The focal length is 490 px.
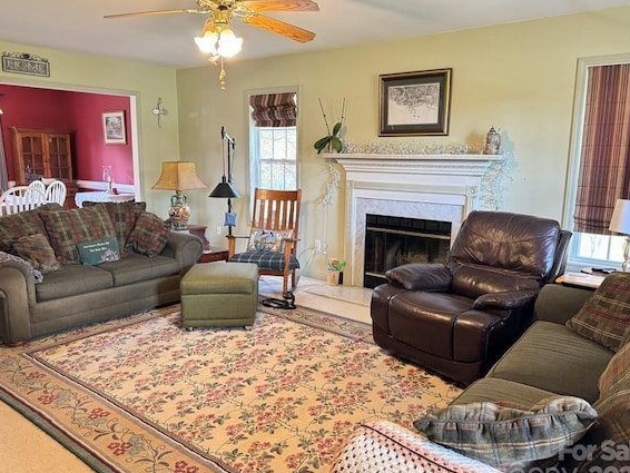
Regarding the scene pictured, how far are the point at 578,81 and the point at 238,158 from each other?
3.77m

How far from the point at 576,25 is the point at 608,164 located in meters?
1.08

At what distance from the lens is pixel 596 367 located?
2.16 meters

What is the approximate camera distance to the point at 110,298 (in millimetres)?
4014

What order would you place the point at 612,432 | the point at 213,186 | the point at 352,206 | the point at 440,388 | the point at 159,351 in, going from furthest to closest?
1. the point at 213,186
2. the point at 352,206
3. the point at 159,351
4. the point at 440,388
5. the point at 612,432

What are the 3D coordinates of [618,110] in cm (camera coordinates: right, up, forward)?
(223, 92, 359)

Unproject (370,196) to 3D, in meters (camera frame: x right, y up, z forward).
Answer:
(0.56, 0.41, 4.96)

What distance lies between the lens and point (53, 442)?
238cm

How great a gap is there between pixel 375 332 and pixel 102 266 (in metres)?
2.36

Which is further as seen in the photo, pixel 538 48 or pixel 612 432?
pixel 538 48

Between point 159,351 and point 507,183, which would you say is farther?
point 507,183

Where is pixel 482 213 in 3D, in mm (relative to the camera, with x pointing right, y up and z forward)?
(1279, 178, 3723)

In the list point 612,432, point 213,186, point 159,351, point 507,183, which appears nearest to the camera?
point 612,432

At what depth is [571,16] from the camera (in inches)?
145

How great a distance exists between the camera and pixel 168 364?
3.28 metres

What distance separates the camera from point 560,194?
390 cm

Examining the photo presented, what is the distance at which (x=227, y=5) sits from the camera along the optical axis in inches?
110

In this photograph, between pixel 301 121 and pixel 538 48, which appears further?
pixel 301 121

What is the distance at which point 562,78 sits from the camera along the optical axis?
12.4 feet

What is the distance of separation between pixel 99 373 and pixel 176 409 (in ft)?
2.45

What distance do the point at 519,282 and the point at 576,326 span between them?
679 millimetres

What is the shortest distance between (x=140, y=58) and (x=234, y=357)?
4.00 metres

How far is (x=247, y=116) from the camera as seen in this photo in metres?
5.88
